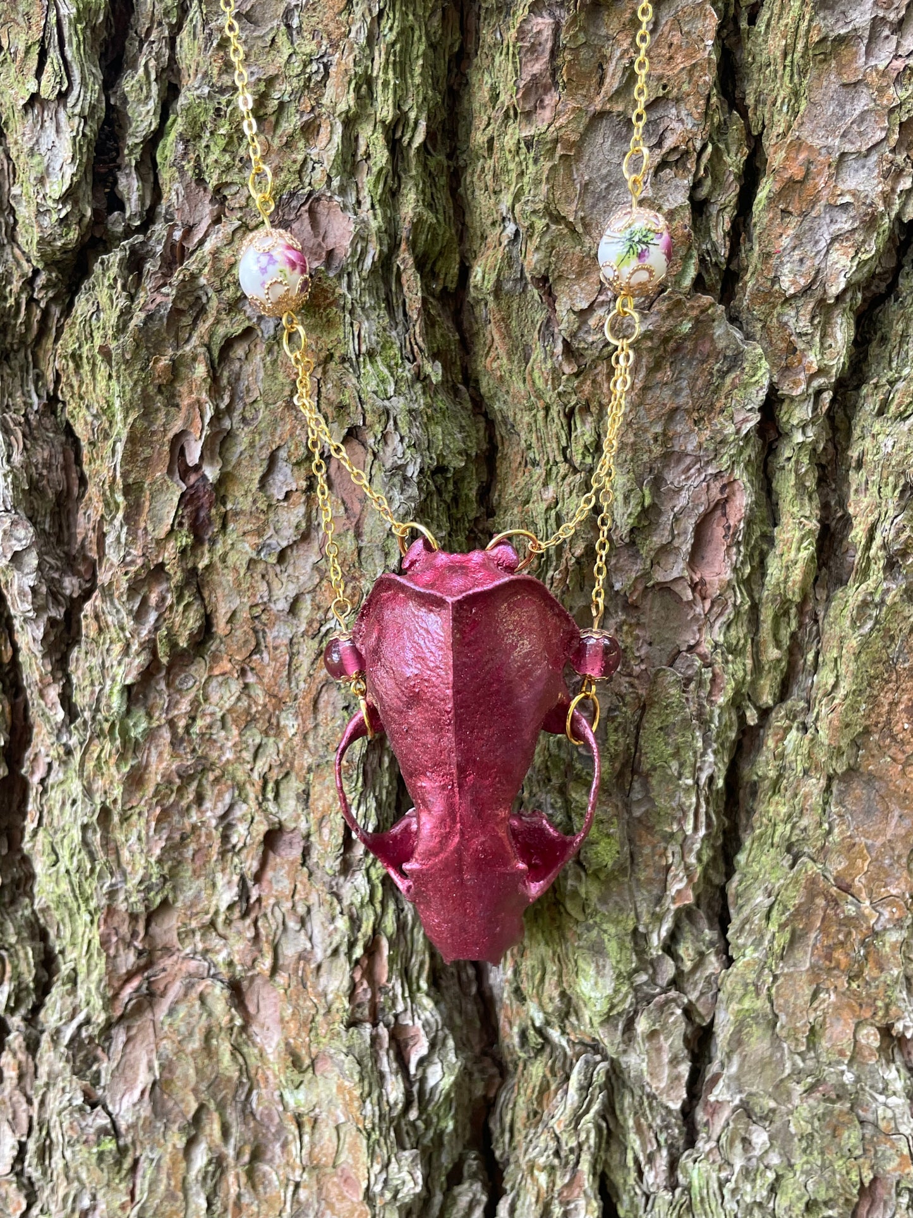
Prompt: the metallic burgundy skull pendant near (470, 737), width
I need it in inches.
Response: Approximately 1.6 inches

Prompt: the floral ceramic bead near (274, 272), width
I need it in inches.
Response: Approximately 0.5 inches

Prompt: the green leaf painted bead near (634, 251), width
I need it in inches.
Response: Approximately 0.5 inches

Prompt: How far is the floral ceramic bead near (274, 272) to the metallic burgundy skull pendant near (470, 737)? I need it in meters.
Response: Approximately 0.084 meters

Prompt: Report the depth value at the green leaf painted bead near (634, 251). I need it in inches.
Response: Approximately 8.5 inches

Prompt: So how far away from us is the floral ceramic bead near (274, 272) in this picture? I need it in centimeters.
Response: Approximately 22.3 centimeters

